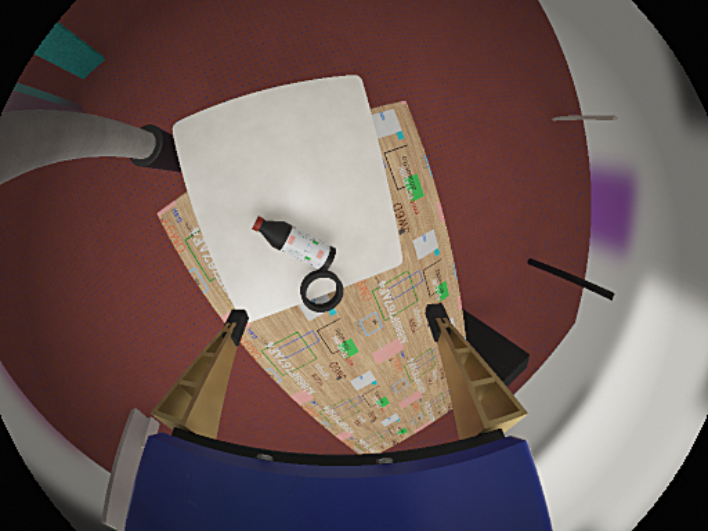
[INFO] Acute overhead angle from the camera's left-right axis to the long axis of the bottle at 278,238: 32 deg
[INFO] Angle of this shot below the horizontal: 64 deg
